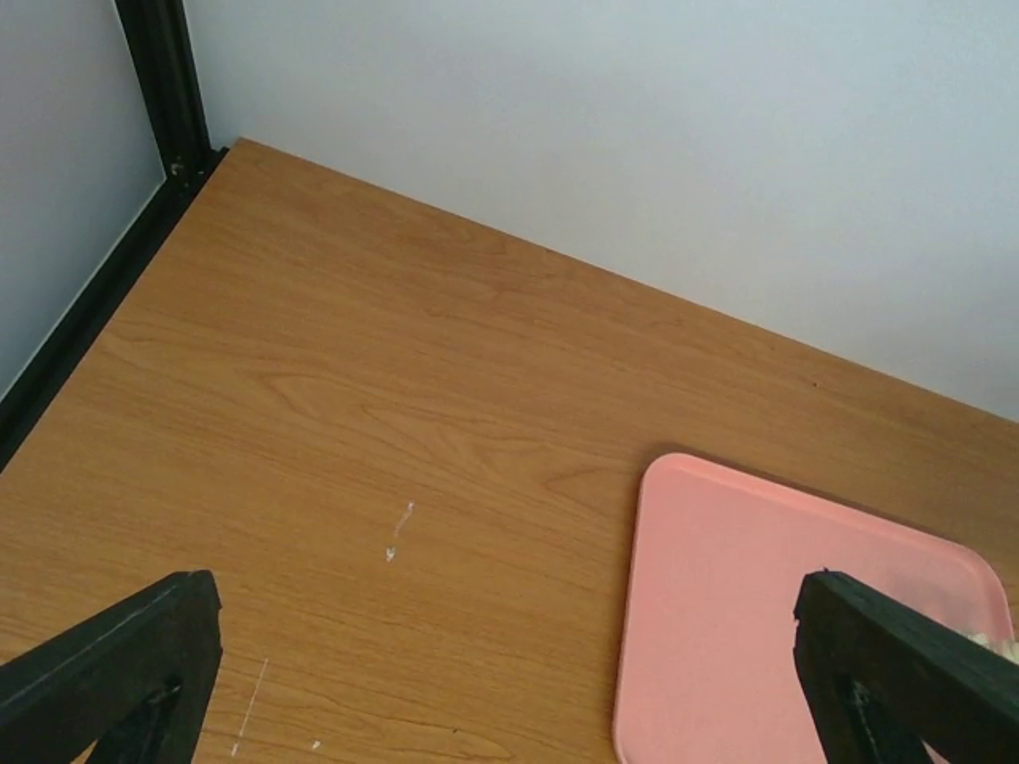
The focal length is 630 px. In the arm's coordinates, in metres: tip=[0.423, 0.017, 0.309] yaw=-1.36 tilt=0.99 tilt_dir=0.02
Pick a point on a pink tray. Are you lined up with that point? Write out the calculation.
Pink tray: at (726, 545)
Where the gripper would land if lowered vertically: (361, 706)
Error right in the picture ~ 0.245 m
Error up in the picture ~ 0.106 m
Picture right, in the arm's axes = (cos(yaw), sin(yaw)) = (cos(-1.36), sin(-1.36)) = (0.209, -0.978)
Picture up, in the arm's axes = (-sin(yaw), cos(yaw)) = (0.978, 0.209)
Move = error right * picture right + error up * picture up = 0.245 * (0.209, -0.978) + 0.106 * (0.978, 0.209) = (0.155, -0.217) m
New position = tip + move = (0.423, 0.017) + (0.155, -0.217) = (0.578, -0.200) m
Distance to move = sqrt(0.155**2 + (-0.217)**2) = 0.267 m
Lined up (within 0.02 m)? 0.267 >= 0.02, so no
